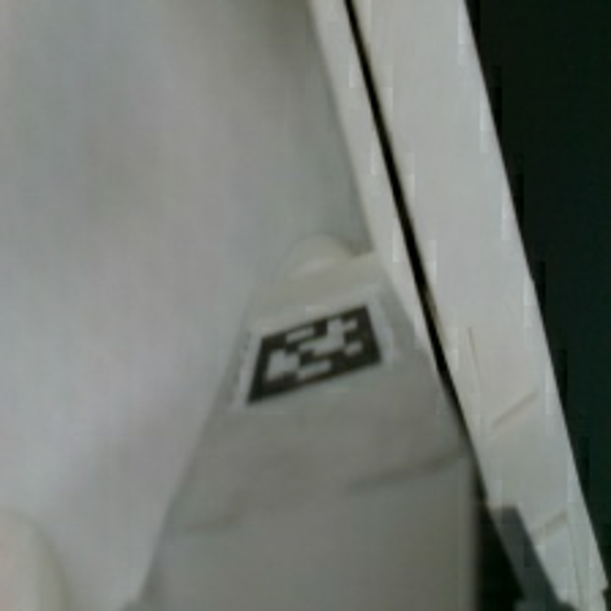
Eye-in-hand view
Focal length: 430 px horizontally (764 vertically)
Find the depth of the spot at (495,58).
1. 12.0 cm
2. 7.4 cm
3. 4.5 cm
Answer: 1
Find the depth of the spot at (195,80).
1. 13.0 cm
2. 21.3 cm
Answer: 1
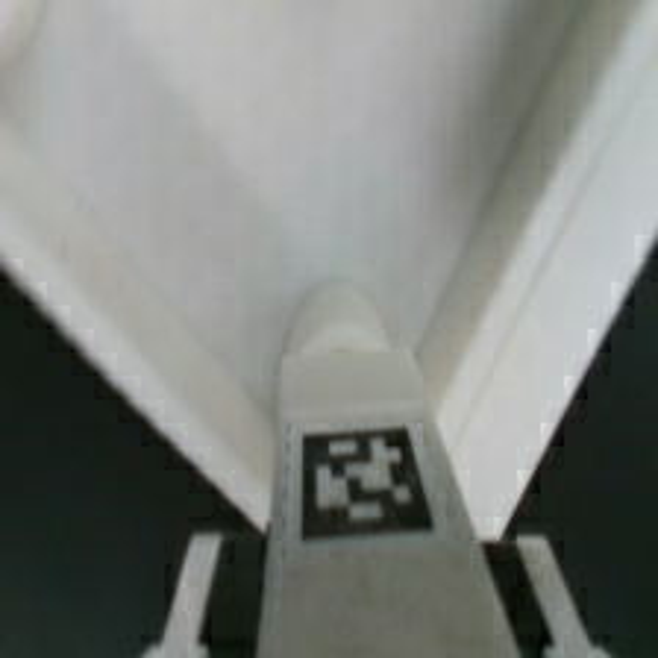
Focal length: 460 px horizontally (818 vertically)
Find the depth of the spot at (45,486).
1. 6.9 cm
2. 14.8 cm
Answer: 2
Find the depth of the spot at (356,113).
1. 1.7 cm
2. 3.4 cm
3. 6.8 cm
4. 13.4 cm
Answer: 4
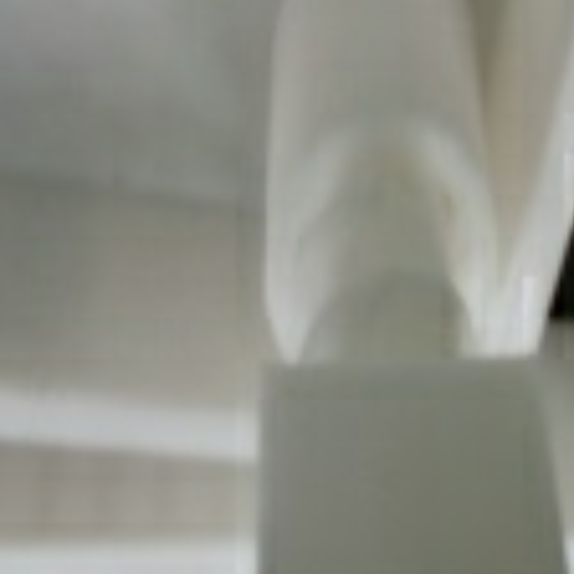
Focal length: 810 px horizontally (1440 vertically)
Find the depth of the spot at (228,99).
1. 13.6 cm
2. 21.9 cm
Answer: 1
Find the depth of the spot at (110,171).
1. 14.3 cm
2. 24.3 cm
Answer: 1
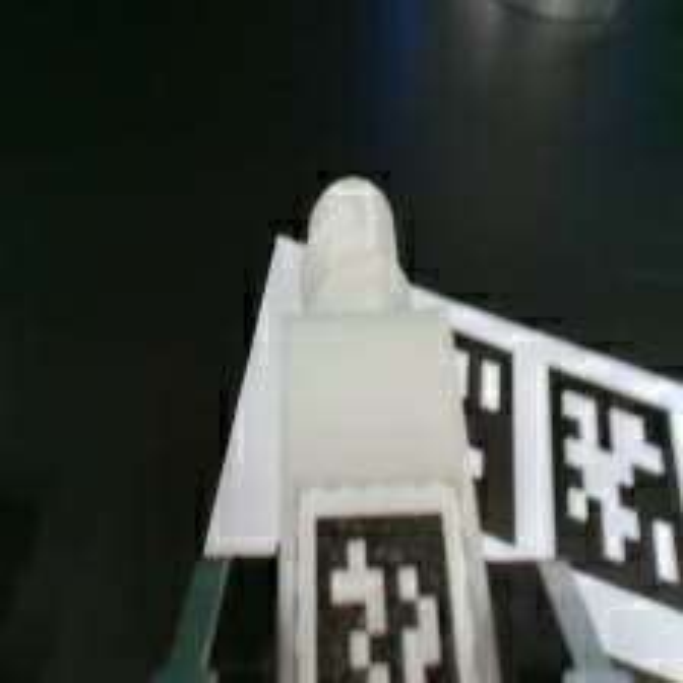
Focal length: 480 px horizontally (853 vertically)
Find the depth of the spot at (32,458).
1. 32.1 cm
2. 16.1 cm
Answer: 2
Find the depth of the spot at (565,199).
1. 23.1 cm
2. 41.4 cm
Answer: 1
